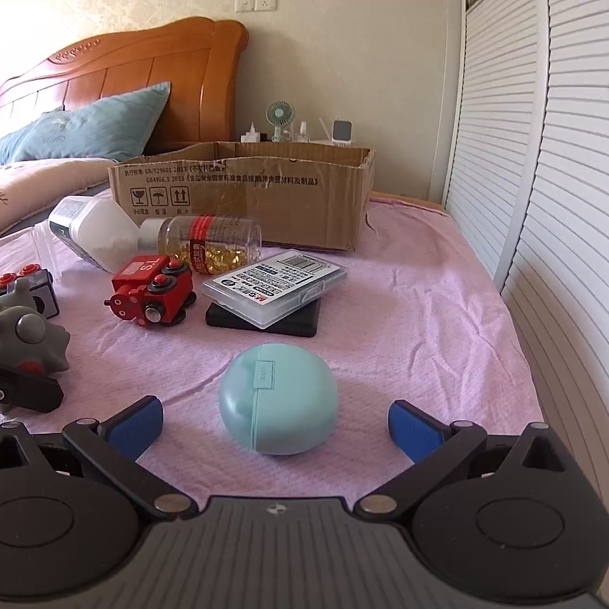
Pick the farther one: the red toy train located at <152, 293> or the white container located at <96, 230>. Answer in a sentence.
Looking at the red toy train located at <152, 293> and the white container located at <96, 230>, the one further back is the white container.
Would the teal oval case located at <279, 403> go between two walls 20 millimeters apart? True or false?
False.
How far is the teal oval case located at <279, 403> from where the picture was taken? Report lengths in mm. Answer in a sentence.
The teal oval case located at <279, 403> lies at roughly 121 millimeters from the camera.
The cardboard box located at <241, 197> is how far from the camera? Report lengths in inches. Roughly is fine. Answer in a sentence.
From where the picture was taken, the cardboard box located at <241, 197> is about 11 inches away.
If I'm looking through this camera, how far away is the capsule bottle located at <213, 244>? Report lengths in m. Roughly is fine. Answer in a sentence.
From the lens, the capsule bottle located at <213, 244> is about 0.24 meters away.
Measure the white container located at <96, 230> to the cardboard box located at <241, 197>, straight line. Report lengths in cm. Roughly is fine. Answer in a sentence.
The real-world distance between the white container located at <96, 230> and the cardboard box located at <241, 197> is approximately 13 centimeters.
